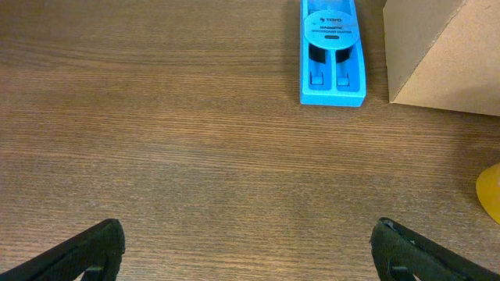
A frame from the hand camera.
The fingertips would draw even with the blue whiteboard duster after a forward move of 16.1 centimetres.
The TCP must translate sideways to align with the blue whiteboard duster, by 7.2 centimetres right.
